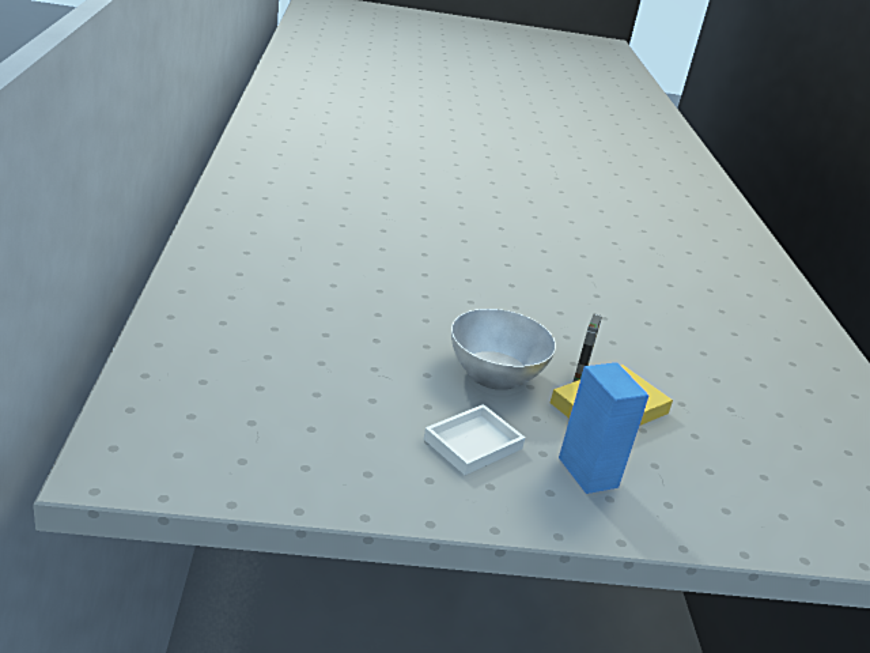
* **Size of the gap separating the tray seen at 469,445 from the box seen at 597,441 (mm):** 32
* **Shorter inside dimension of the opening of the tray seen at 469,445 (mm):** 48
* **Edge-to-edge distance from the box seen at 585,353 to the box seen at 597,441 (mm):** 106
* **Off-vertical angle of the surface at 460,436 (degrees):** 90
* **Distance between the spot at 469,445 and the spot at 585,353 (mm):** 168
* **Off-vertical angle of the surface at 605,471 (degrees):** 0
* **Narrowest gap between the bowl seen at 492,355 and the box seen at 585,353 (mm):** 27
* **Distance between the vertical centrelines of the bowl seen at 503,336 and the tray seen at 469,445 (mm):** 117
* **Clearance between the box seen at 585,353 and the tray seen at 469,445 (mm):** 119
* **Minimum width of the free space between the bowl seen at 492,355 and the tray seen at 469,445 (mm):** 30
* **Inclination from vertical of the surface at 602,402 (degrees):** 0
